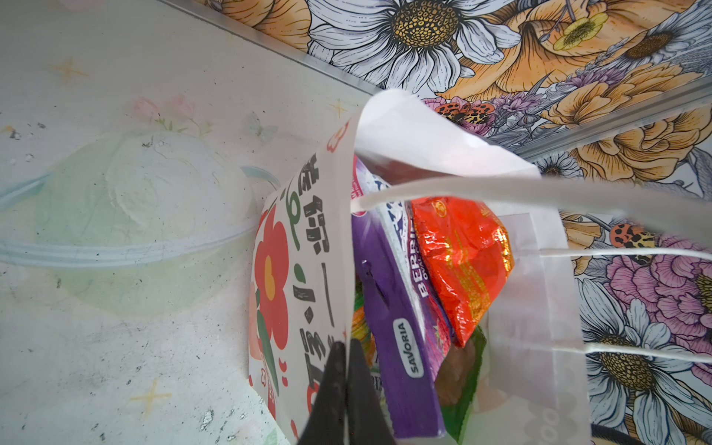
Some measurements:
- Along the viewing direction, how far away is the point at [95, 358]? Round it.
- About 0.23 m from the camera.
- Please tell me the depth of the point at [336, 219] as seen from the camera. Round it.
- About 0.09 m.
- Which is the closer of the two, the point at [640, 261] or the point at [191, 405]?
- Going with the point at [191, 405].
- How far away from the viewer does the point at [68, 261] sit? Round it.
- Approximately 0.24 m.
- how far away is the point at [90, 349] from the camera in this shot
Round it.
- The camera is 0.23 m from the point at [90, 349].
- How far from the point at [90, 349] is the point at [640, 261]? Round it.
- approx 0.95 m
